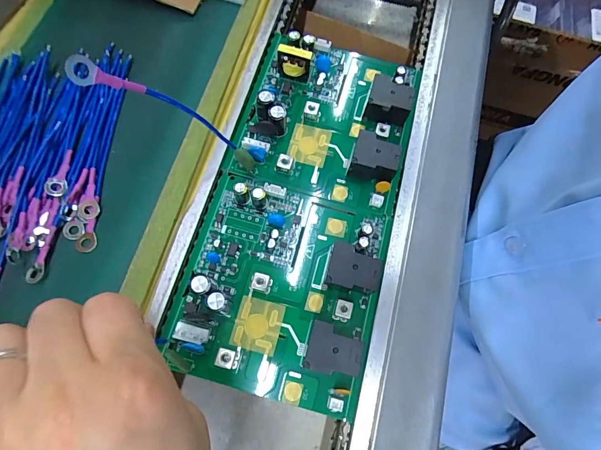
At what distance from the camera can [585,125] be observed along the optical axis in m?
0.208

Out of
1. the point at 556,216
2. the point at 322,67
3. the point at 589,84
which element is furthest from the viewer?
the point at 322,67

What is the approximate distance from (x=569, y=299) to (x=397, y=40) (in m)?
0.361

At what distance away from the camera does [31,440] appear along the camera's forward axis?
4.14 inches

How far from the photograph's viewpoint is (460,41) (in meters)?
0.293

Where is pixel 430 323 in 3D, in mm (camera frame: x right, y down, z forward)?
(78, 59, 218)

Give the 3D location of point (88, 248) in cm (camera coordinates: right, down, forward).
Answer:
(-13.1, 1.5, 22.5)

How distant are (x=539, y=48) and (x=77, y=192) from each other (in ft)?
1.724

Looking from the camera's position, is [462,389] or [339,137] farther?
[462,389]

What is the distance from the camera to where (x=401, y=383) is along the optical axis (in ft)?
0.672

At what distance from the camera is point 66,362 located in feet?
0.399

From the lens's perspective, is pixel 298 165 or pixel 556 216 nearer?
pixel 556 216

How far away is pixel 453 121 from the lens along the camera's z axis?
0.874ft

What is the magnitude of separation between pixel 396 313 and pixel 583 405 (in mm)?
94

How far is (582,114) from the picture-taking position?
8.38 inches

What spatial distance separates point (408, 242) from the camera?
0.237m

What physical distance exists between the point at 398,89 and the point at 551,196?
0.121 meters

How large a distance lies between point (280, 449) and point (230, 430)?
4.4cm

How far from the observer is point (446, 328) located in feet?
0.717

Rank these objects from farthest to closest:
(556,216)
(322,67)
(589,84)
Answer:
(322,67)
(589,84)
(556,216)

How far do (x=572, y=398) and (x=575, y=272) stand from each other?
0.202 feet

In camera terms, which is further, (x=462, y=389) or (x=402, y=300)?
(x=462, y=389)

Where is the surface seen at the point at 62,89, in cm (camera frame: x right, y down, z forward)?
(-17.2, -9.8, 26.3)
